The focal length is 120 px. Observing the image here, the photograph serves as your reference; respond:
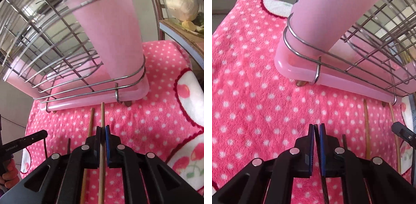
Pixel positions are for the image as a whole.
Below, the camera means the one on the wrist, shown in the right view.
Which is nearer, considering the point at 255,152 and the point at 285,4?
the point at 255,152

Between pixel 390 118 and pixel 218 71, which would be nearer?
pixel 218 71

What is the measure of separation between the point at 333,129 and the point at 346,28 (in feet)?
0.42

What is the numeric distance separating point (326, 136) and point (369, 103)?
15.0 cm

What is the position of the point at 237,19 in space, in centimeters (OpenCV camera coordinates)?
(-12.4, -13.1, 13.3)

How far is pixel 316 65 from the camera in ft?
0.45

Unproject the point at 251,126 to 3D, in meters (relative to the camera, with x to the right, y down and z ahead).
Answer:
(-0.069, 0.028, 0.120)

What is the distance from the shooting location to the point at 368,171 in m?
0.07

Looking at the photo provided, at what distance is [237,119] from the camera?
11.4 centimetres

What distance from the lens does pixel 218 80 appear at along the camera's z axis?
0.11 metres

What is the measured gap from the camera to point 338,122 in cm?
17.4

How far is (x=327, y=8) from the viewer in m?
0.07

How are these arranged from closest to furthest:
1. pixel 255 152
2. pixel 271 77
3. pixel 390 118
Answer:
1. pixel 255 152
2. pixel 271 77
3. pixel 390 118

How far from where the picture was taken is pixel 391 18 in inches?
28.11

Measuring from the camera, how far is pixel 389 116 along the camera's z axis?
0.24m

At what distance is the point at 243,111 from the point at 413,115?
498 millimetres

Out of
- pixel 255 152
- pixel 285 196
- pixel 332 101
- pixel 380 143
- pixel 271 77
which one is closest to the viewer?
pixel 285 196

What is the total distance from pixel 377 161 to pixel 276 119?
0.369ft

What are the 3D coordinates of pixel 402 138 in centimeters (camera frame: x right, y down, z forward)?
(14.2, 6.0, 15.1)

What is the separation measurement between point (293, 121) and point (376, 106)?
17.1 centimetres

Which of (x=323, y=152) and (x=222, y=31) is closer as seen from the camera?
(x=323, y=152)

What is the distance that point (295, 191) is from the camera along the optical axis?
11.9cm

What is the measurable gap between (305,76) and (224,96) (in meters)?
0.10
